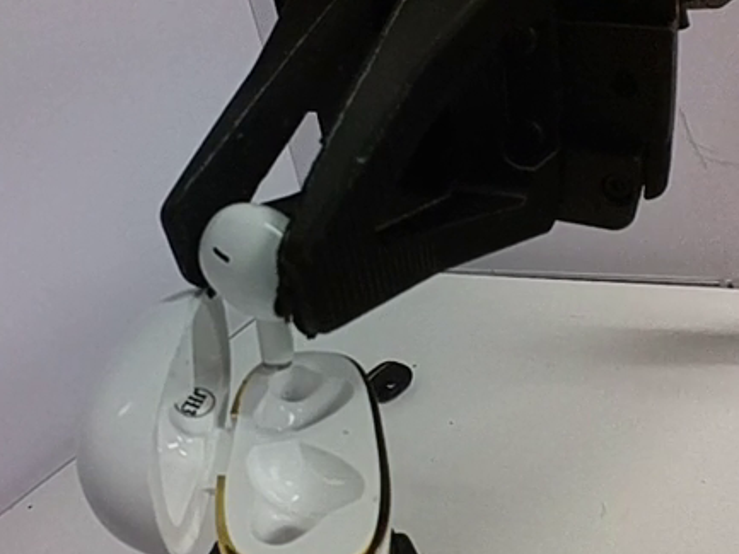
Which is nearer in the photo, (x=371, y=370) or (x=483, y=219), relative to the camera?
(x=483, y=219)

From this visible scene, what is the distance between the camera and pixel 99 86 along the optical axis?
63.7 centimetres

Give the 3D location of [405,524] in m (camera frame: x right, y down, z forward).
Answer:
(0.032, 0.203, 0.449)

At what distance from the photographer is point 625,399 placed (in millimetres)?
522

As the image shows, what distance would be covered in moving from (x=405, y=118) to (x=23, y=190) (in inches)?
24.66

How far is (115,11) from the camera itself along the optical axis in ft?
2.10

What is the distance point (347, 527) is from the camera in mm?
69

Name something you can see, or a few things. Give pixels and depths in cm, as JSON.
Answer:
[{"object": "small black earbud", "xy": [388, 372], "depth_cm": 63.1}, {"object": "white charging case", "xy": [297, 452], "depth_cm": 7.9}, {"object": "white earbud", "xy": [238, 241], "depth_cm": 7.8}]

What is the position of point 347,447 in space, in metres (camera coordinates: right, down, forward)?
(-0.003, 0.024, 0.079)

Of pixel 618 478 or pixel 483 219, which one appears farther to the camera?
pixel 618 478

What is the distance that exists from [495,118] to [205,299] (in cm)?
6.4

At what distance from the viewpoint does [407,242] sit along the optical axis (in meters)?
0.09

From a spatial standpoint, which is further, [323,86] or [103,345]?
[103,345]

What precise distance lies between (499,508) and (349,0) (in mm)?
431

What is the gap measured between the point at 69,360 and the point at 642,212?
75.9 cm

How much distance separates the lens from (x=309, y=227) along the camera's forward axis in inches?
2.87

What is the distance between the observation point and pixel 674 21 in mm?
100

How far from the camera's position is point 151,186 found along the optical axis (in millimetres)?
723
